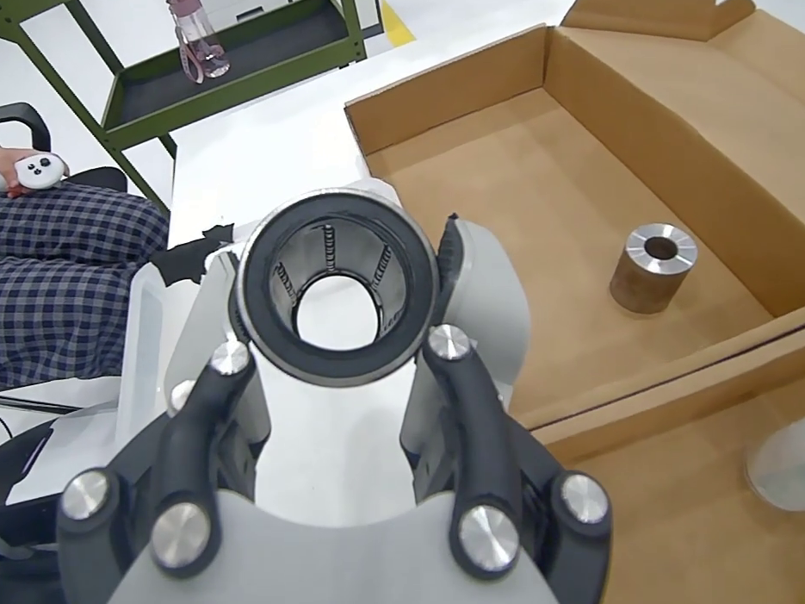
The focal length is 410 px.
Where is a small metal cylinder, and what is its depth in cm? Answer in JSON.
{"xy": [660, 255], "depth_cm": 25.0}
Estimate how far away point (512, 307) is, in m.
0.098
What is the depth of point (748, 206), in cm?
23.9
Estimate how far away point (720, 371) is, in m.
0.183
